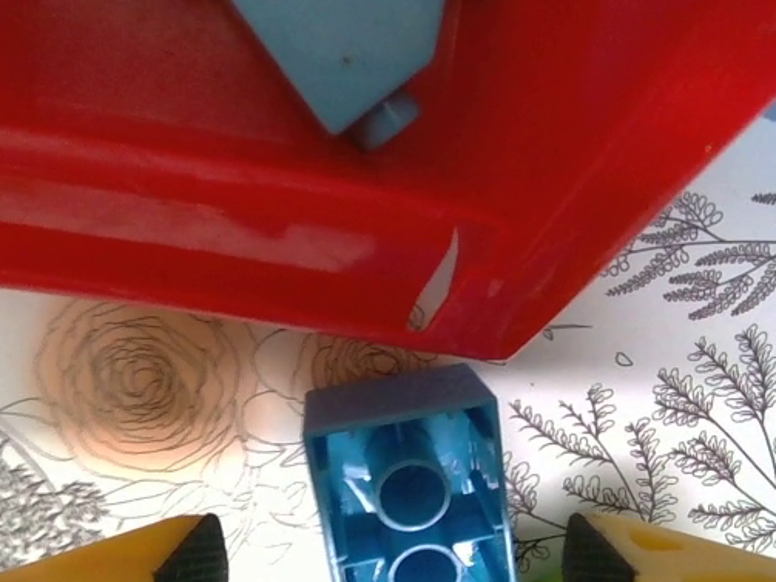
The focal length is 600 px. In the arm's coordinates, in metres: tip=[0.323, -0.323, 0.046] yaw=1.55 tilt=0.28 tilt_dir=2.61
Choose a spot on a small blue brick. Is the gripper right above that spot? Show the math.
Small blue brick: at (403, 451)
Where the gripper would land: (390, 525)
Offset right in the image ≈ 0.003 m
Offset up in the image ≈ 0.012 m
Image right, in the arm's axes = (cos(yaw), sin(yaw)) = (cos(1.55), sin(1.55)) = (0.021, 1.000)
Image up, in the arm's axes = (-sin(yaw), cos(yaw)) = (-1.000, 0.021)
Move = offset right * image right + offset up * image up = 0.003 * (0.021, 1.000) + 0.012 * (-1.000, 0.021) = (-0.012, 0.003) m
New position = tip + move = (0.323, -0.323) + (-0.012, 0.003) = (0.311, -0.320) m
Length of the move = sqrt((-0.012)^2 + 0.003^2) = 0.012 m
Lined up (within 0.02 m)? 0.012 < 0.02, so yes
